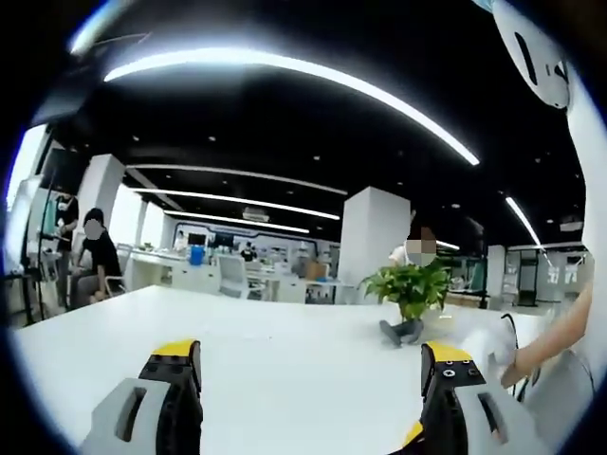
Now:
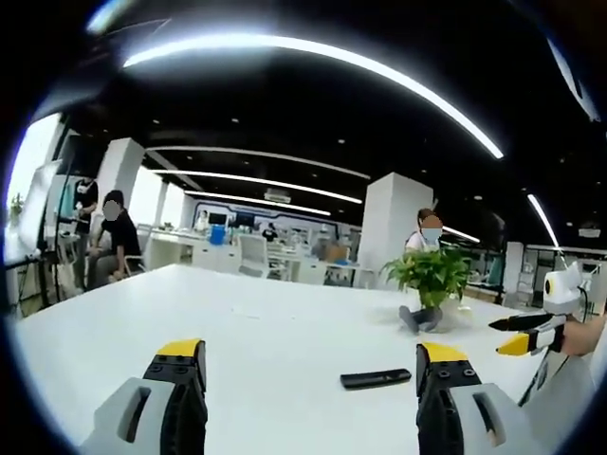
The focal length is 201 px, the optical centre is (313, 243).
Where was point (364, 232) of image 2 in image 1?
[343, 248]
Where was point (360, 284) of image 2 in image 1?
[342, 301]
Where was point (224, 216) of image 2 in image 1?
[203, 236]
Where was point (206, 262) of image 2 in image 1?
[185, 283]
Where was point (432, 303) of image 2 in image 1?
[413, 315]
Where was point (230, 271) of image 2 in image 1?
[210, 292]
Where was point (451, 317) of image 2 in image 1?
[433, 327]
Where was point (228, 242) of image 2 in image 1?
[207, 262]
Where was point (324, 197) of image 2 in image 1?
[302, 215]
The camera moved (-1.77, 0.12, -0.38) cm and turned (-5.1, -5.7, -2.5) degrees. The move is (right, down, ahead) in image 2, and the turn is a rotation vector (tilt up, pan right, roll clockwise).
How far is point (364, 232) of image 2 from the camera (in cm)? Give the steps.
Match in image 1: (343, 248)
Lens distortion: small
Corrected for the turn = (343, 248) rotated by (5.1, 5.7, 2.5) degrees = (364, 232)
Shift in x = 364 - 364 = 0 px, too small to triangulate
Depth by eye ≈ 389.5 cm
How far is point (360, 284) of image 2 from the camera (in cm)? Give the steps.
Match in image 1: (342, 301)
Lens distortion: small
Corrected for the turn = (342, 301) rotated by (5.1, 5.7, 2.5) degrees = (360, 285)
Shift in y = 285 - 284 = 1 px, too small to triangulate
Depth by eye ≈ 358.1 cm
